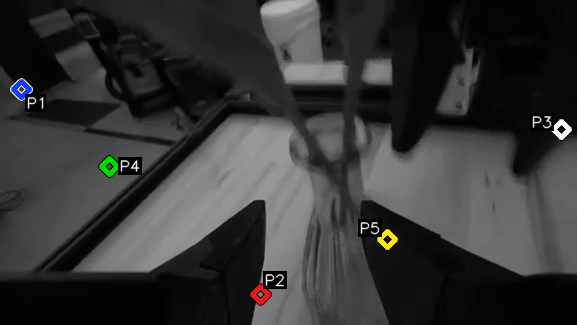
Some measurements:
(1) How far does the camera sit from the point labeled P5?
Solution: 0.08 m
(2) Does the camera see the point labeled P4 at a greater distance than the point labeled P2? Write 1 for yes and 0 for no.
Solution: 1
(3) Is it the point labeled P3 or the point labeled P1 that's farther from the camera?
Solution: The point labeled P1
